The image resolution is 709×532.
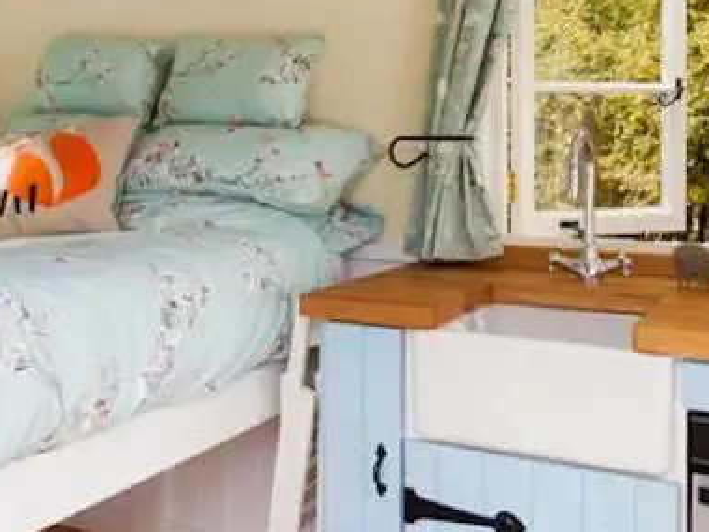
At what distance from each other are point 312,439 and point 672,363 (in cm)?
97

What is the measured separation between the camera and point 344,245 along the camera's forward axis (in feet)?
8.98

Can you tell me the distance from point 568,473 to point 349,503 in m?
0.52

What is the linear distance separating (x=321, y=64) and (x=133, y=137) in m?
0.61

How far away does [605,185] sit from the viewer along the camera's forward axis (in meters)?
2.79

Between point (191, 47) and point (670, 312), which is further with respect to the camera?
point (191, 47)

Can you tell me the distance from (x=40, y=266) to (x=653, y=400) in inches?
46.6

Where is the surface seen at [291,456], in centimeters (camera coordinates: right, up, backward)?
(-15, -45, -240)

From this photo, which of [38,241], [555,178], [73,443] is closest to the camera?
[73,443]

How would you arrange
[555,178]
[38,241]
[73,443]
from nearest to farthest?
[73,443]
[38,241]
[555,178]

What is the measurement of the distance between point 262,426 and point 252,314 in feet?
2.65

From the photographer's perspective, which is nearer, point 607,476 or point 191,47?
point 607,476

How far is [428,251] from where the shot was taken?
8.68 feet

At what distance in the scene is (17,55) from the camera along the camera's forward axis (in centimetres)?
351

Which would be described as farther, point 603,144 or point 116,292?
point 603,144

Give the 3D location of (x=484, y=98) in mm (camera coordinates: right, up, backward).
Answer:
(346, 453, -2572)

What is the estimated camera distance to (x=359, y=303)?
215cm

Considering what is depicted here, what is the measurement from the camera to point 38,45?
3.46 meters

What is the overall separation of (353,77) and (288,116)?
0.85 ft

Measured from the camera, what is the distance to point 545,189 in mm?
2787

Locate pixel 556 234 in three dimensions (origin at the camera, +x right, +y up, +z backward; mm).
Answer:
(565, 96, -2741)

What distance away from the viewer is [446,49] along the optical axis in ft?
8.50

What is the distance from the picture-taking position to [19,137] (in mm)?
2794
